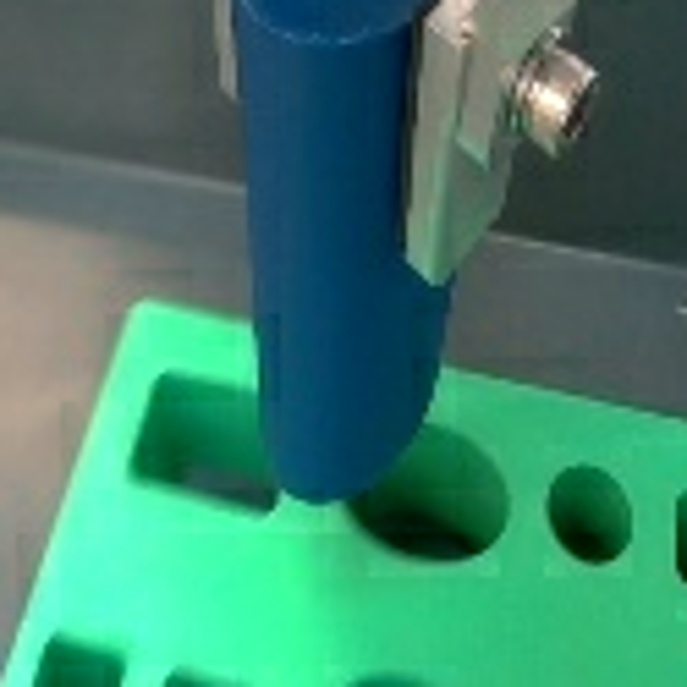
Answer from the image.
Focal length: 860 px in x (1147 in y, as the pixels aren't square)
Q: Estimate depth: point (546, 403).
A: 29.3 cm.
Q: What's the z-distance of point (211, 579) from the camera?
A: 26.7 cm.
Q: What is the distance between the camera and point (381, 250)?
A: 14.0 cm.
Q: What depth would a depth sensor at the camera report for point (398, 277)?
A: 14.6 cm.
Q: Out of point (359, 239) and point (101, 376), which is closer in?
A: Point (359, 239).
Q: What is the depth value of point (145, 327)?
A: 31.0 cm.
